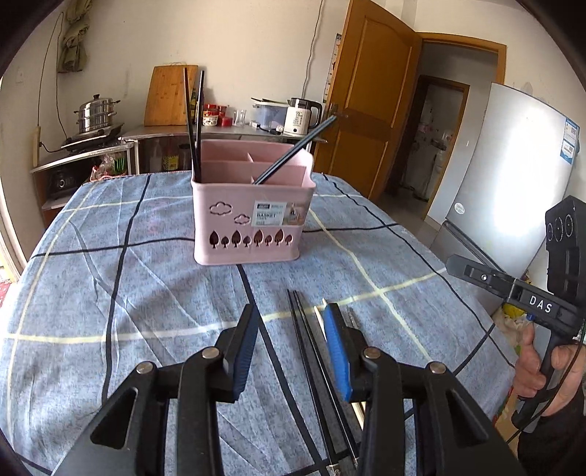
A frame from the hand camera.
Prompt: Hey, how wide's the pink basket? Roughly is fine. Write numbers in words.
Response: One hundred thirty-six millimetres

Prompt: So how far away from us is the table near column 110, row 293 in this picture? Roughly is fine. Write numbers in words.
Response: One hundred ninety-six millimetres

Prompt: the loose chopsticks vs the pink basket, which is further away
Response: The pink basket

